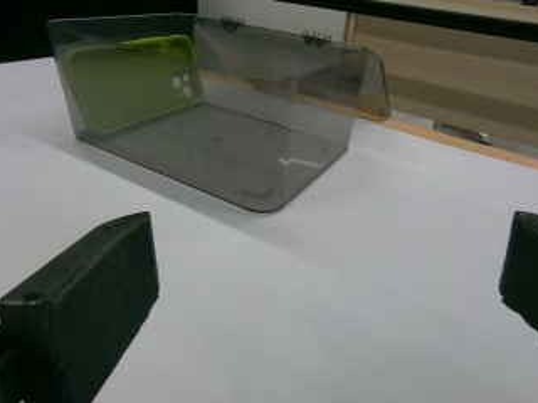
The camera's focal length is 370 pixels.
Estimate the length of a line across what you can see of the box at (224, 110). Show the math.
Real size ≈ 26.1 cm
Edge pixels: (57, 71), (349, 139)
Size in pixels = √((349 − 57)² + (139 − 71)²) = 300 px
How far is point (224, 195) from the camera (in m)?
0.274
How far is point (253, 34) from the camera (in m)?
0.386
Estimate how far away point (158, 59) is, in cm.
24.5
